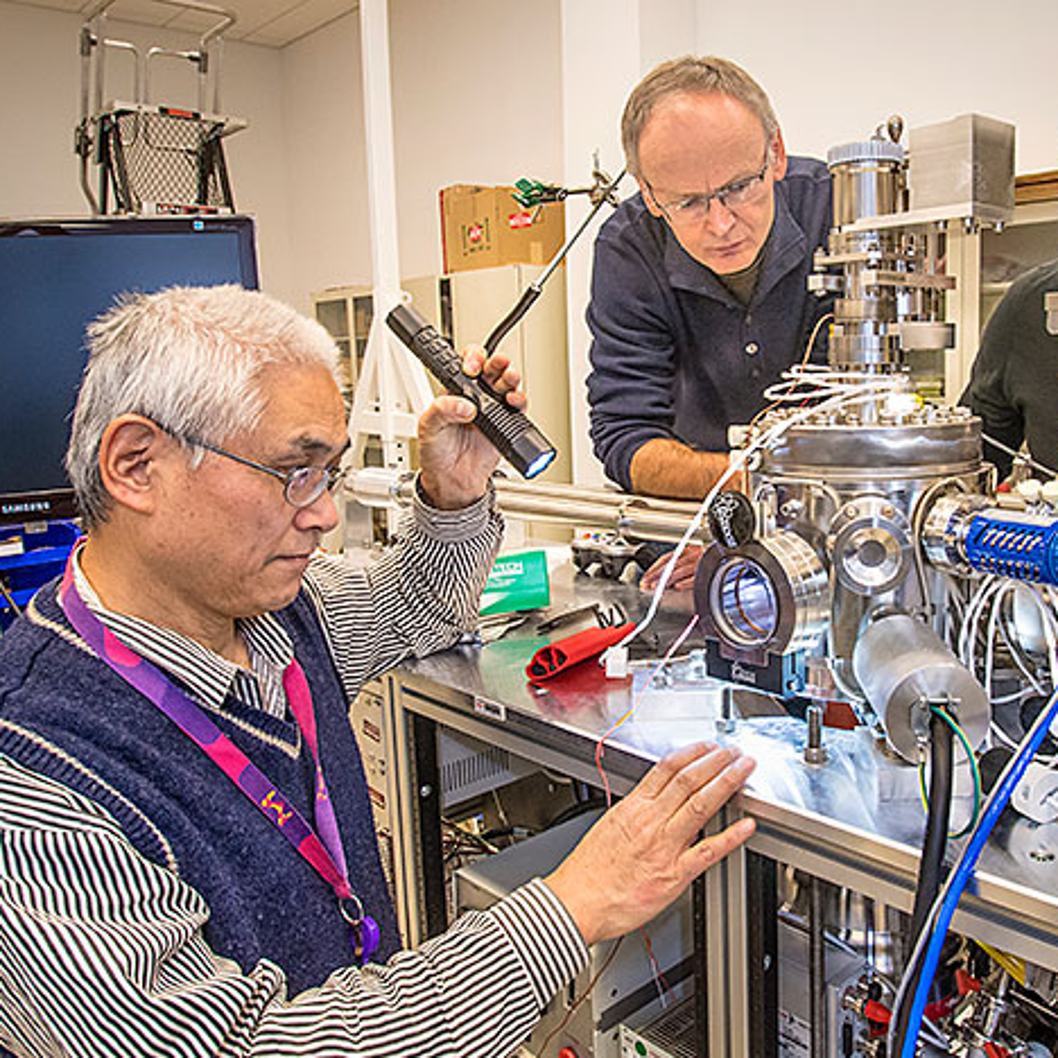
- farther from camera (the surface at <437, 575> vs the white cable @ <731, 473>): The surface at <437, 575>.
- farther from camera (the surface at <48, 378> vs the purple lanyard): The surface at <48, 378>.
- camera range to the surface at <197, 315>: 1.16 meters.
- spatial distance the surface at <489, 930> to the purple lanyard @ <236, 758>: 0.25 meters.
- the surface at <489, 930> camera distance: 1.12 meters.
- the white cable @ <731, 473> → the surface at <48, 378> length: 1.33 meters.
